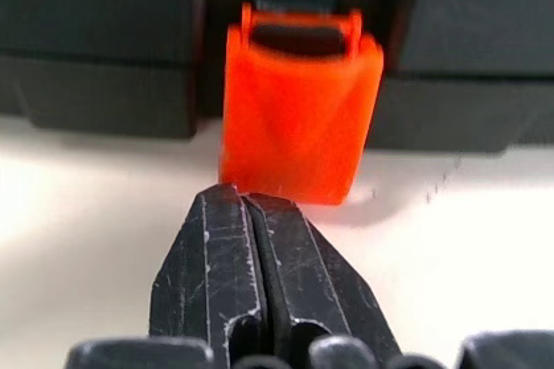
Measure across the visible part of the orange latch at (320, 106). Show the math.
True size: about 2.8 cm
Edges: (224, 101), (373, 109)
Size in the image = sqrt((373 - 224)^2 + (109 - 101)^2) = 149 px
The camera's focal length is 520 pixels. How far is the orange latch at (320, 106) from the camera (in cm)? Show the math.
Depth = focal length * true size / size in the image = 520 * 2.8 / 149 = 9.8 cm
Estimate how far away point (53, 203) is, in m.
0.120
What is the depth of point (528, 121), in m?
0.115
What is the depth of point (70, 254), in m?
0.112
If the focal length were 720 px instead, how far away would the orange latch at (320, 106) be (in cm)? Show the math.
Depth = focal length * true size / size in the image = 720 * 2.8 / 149 = 13.5 cm
